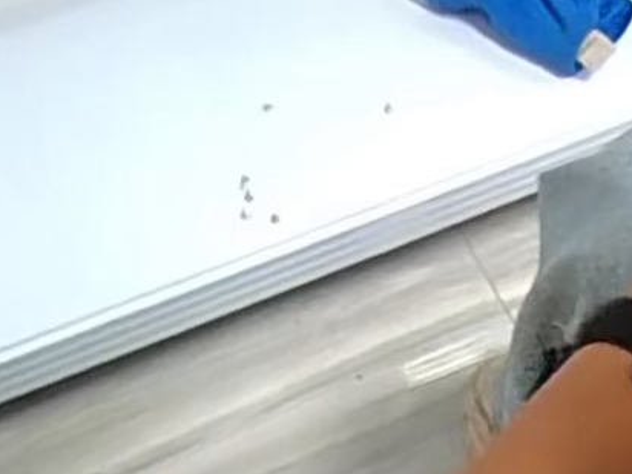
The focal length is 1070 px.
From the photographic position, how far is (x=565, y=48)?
90.3 cm

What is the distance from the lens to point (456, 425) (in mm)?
893

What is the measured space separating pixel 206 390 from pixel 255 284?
12.6cm

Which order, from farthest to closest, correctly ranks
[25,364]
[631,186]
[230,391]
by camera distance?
1. [230,391]
2. [25,364]
3. [631,186]

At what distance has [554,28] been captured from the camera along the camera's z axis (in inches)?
35.89

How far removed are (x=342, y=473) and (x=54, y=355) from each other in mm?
252

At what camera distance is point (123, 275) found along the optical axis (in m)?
1.242

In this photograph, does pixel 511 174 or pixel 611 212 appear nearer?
pixel 611 212

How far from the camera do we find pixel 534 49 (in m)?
0.927

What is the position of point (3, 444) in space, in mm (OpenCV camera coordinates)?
(-269, 178, 937)

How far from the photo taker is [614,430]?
283mm

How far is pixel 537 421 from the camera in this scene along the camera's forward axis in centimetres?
28.9

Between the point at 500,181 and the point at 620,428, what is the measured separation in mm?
606

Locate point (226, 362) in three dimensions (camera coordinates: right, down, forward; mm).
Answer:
(-80, 112, 958)

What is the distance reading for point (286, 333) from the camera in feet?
3.181

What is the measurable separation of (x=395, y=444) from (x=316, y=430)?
0.220ft

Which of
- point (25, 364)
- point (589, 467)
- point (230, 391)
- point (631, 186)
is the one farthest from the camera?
point (230, 391)

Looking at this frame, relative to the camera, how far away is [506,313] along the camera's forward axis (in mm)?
960

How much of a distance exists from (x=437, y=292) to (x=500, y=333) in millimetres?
72

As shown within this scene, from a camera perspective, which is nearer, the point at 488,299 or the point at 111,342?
the point at 111,342

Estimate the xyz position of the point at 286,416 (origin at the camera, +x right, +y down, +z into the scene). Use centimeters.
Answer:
(-2.5, 15.3, 92.2)

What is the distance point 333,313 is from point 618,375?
0.684m

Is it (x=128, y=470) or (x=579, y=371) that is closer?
(x=579, y=371)
